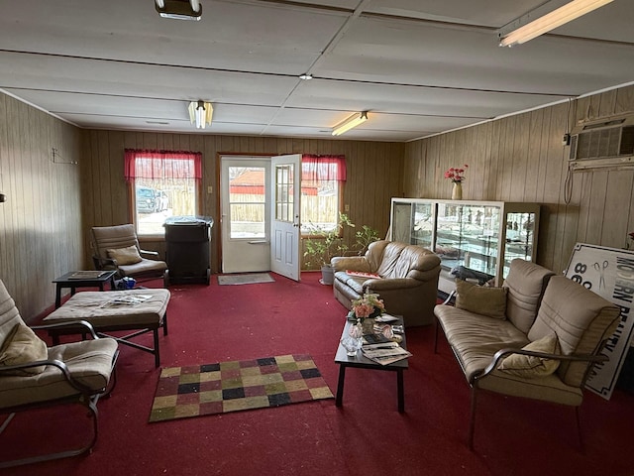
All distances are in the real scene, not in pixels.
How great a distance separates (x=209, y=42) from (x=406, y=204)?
14.1 ft

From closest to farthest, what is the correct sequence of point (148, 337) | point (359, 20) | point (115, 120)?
1. point (359, 20)
2. point (148, 337)
3. point (115, 120)

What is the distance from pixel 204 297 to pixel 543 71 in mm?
4281

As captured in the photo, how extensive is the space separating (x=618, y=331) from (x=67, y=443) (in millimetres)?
3653

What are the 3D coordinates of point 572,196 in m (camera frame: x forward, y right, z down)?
(3.69, 2.35, -0.38)

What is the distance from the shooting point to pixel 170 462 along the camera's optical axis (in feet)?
6.89

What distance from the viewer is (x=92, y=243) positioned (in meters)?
5.19

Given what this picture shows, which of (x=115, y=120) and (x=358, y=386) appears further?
(x=115, y=120)

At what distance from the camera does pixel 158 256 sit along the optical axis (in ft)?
19.8

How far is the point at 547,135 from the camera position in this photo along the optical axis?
3.96 m

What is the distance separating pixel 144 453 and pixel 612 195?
152 inches

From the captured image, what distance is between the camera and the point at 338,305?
4.86m

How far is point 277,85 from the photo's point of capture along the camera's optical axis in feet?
11.2

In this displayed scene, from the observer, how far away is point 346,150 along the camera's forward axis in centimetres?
677

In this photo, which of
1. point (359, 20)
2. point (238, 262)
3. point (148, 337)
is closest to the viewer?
point (359, 20)

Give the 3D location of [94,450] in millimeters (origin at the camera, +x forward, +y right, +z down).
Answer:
(2180, -1209, 1155)

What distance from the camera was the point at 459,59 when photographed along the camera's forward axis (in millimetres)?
2607

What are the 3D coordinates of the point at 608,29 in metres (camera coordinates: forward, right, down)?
(2.11, 1.53, -1.10)

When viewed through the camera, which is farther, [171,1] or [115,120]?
[115,120]

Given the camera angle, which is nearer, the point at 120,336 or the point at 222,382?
the point at 222,382

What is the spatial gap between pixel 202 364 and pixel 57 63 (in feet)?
8.00

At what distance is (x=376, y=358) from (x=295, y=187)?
148 inches

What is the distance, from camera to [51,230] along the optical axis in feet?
15.3
